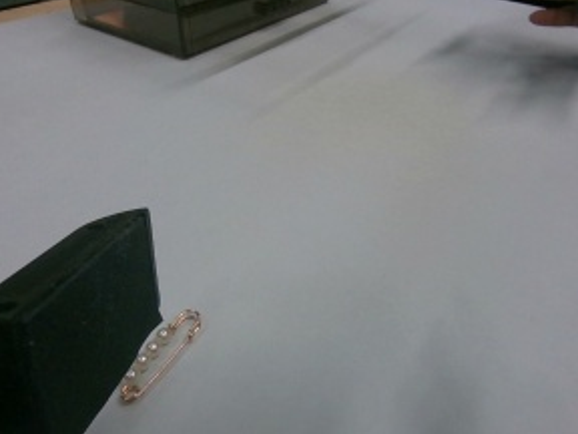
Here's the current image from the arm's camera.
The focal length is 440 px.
Can you tell how far pixel <75, 220> is from the camera? Tell me briefly.
Somewhere near 21.8cm.

What's the depth to pixel <123, 3>? Tell me briefly.
Somewhere near 36.6cm.

the depth at pixel <364, 11>? Answer in a sentence.
Pixel <364, 11> sits about 48.4cm away.

What is the distance between the camera and pixel <332, 352>? Tell me briefly.
Estimated at 16.4cm.

Work out which of pixel <15, 314> and pixel <251, 175> is closer to the camera. Tell me briefly.
Pixel <15, 314>, by the look of it.

What's the as-the-crow-flies distance from pixel <364, 11> to pixel <141, 169>? Answer in a sentence.
It comes to 35.5cm.

What is the true 3D distance from pixel <251, 175> to pixel <123, 3>? Tell me briefly.
Roughly 22.5cm.

Please report the distance between the lens and pixel <141, 169>. Tell me briefly.
Approximately 24.9cm.

